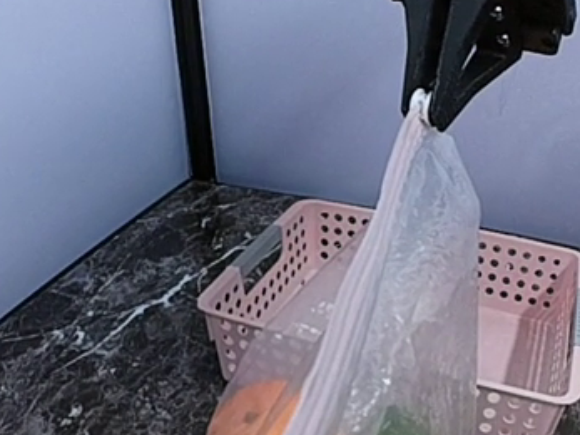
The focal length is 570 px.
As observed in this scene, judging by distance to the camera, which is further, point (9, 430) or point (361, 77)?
point (361, 77)

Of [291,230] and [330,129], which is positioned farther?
[330,129]

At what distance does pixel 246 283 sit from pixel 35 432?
22.6 cm

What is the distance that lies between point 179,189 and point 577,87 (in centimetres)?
57.0

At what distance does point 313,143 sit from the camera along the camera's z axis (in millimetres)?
844

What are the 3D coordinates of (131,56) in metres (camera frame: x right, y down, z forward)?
(-0.214, -0.224, 0.746)

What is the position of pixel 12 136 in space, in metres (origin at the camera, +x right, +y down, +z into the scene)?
(-0.307, -0.096, 0.585)

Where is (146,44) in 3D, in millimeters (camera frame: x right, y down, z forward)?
(-200, -248, 773)

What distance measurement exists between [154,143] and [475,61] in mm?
621

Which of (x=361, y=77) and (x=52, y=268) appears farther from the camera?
(x=361, y=77)

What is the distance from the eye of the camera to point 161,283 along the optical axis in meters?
0.620

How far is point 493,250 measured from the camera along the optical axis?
530mm

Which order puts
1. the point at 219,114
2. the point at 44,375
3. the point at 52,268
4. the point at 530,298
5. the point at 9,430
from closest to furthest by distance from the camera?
the point at 9,430 → the point at 44,375 → the point at 530,298 → the point at 52,268 → the point at 219,114

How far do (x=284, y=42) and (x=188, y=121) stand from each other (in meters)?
0.203

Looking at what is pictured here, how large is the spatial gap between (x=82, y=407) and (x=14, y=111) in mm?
337

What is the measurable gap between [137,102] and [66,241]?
22.2cm

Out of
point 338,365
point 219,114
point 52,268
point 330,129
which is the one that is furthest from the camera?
point 219,114

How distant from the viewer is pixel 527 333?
0.508m

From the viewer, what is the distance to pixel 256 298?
52.0cm

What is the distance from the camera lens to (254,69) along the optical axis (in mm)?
833

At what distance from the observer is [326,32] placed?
76.4 cm

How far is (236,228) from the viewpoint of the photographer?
723mm

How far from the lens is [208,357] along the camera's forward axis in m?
0.507
